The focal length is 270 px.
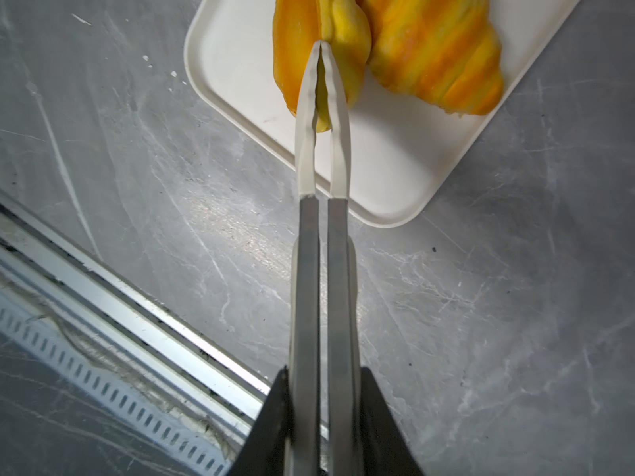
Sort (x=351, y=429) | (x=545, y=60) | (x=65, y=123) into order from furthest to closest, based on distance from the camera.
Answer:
1. (x=65, y=123)
2. (x=545, y=60)
3. (x=351, y=429)

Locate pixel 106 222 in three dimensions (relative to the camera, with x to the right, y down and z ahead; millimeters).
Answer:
(-201, -14, 257)

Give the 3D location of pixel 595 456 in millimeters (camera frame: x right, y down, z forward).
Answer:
(249, 185, 238)

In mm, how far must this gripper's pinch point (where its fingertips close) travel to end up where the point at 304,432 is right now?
20

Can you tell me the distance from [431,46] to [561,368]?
0.871 ft

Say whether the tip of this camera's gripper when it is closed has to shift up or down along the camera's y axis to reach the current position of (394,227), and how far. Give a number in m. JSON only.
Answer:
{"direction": "up", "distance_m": 0.056}

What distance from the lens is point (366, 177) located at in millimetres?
216

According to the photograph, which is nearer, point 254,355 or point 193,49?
point 193,49

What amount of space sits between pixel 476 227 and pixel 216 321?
0.804 feet

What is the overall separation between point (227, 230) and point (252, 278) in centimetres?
4.7

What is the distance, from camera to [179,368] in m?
0.276

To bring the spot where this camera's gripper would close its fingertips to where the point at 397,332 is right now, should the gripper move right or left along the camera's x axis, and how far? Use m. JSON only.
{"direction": "right", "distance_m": 0.072}

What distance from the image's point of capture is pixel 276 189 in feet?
0.754

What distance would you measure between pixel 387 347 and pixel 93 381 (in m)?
0.306

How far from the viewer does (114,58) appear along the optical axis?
22.7cm

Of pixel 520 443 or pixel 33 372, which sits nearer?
pixel 520 443

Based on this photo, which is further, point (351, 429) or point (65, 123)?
point (65, 123)

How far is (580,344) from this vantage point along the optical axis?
0.222m

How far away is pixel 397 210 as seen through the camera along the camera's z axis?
0.217m

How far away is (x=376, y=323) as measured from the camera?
0.790ft

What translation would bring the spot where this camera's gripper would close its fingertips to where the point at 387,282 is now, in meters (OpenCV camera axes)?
(0.061, -0.012, 0.137)

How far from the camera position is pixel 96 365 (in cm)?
28.2

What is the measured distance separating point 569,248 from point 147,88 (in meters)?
0.371

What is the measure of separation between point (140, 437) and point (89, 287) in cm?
15.9

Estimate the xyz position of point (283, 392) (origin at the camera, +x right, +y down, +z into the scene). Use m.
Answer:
(-0.010, 0.043, 0.080)

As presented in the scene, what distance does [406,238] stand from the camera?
0.733 ft

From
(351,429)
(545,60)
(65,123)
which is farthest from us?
(65,123)
